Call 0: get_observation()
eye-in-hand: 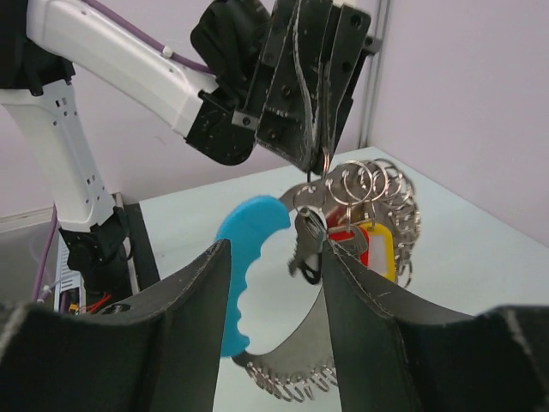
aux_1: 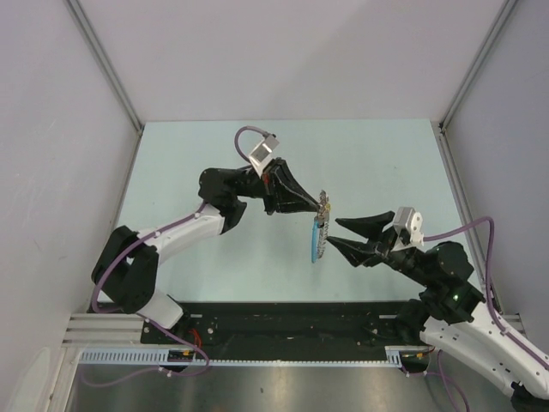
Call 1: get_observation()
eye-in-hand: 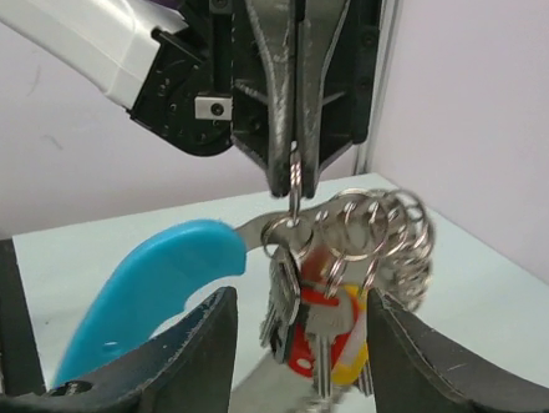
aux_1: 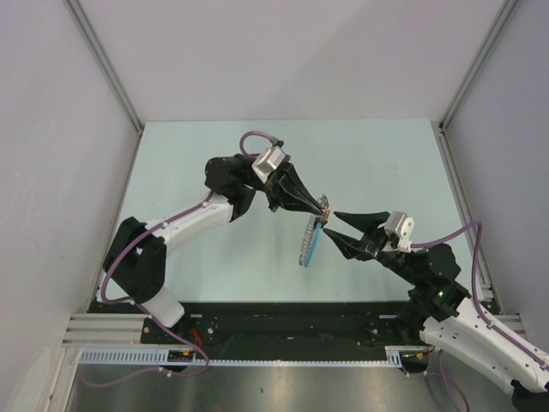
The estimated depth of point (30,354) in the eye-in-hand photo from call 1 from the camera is 54 centimetres.
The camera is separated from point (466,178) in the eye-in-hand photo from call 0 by 79 centimetres.
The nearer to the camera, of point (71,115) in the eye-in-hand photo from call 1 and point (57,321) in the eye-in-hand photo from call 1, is point (57,321) in the eye-in-hand photo from call 1.
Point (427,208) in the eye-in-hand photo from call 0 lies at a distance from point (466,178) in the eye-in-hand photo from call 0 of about 13 centimetres.
